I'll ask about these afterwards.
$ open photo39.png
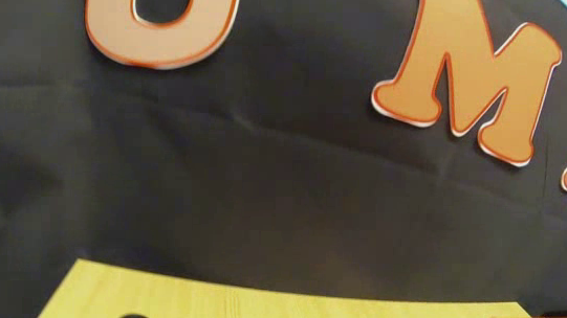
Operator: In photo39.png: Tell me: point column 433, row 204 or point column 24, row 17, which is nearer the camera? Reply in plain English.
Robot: Going with point column 24, row 17.
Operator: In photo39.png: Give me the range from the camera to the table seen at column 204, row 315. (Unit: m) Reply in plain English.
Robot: I'd say 0.465 m.
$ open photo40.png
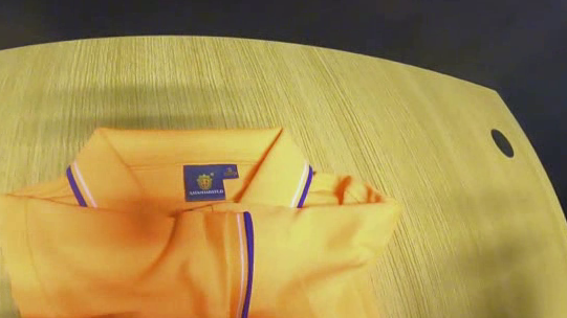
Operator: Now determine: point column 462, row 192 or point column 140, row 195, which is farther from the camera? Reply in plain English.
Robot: The more distant is point column 462, row 192.
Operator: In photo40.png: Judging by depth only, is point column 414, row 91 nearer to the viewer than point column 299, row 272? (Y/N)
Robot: N
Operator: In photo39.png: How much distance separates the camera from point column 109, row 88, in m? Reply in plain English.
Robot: I'd estimate 0.444 m.
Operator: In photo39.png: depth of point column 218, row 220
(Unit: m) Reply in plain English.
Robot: Maybe 0.534 m.
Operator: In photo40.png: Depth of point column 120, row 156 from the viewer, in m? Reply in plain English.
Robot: Roughly 0.228 m.
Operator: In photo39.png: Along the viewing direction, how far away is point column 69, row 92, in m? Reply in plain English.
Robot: The camera is 0.429 m from point column 69, row 92.
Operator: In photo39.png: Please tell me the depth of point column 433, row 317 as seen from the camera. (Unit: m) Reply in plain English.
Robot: That's 0.584 m.
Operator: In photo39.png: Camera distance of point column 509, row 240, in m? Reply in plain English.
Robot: Roughly 0.564 m from the viewpoint.
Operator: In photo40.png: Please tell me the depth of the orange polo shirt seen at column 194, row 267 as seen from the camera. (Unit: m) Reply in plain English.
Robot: Roughly 0.197 m.
